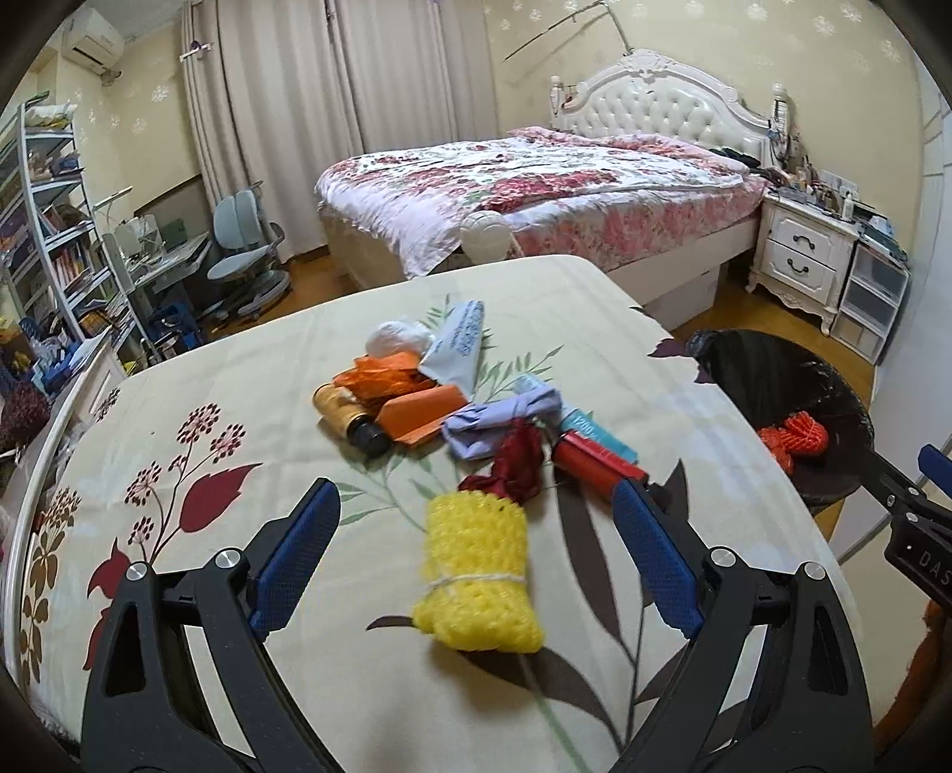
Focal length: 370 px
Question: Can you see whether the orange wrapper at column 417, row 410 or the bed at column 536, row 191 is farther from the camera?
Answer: The bed

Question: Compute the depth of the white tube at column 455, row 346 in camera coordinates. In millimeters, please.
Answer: 272 mm

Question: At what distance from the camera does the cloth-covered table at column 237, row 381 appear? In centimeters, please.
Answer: 32 cm

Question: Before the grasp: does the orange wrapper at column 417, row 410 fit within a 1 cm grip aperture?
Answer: No

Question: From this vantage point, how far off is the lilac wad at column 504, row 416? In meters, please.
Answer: 0.22 m

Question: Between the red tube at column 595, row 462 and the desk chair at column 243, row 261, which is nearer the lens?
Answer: The red tube

